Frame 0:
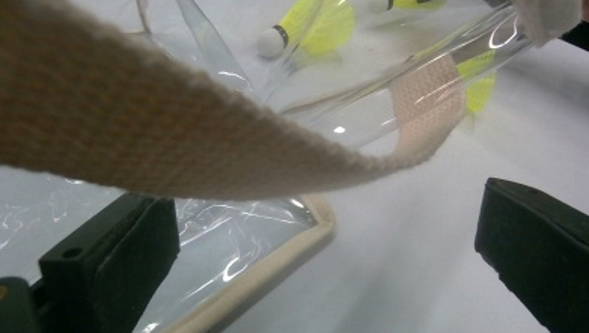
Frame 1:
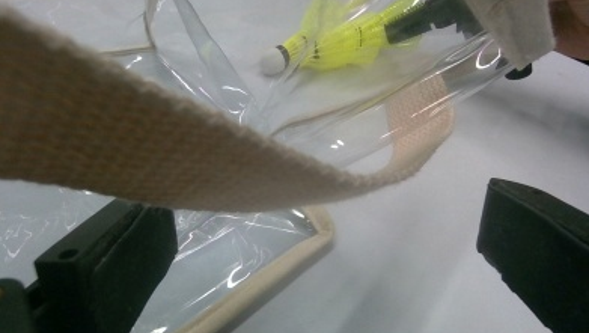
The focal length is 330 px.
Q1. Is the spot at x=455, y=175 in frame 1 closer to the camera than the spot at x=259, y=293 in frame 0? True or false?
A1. False.

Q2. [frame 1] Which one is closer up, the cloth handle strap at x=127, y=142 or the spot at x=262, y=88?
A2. cloth handle strap at x=127, y=142

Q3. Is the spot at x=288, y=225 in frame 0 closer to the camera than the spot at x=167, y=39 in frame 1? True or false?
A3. True.

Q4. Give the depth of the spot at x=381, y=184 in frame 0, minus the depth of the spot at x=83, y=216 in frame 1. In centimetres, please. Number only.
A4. 4.3

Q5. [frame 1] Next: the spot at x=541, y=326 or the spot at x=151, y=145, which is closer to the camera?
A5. spot at x=151, y=145

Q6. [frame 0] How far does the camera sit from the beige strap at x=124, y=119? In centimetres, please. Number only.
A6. 3.5

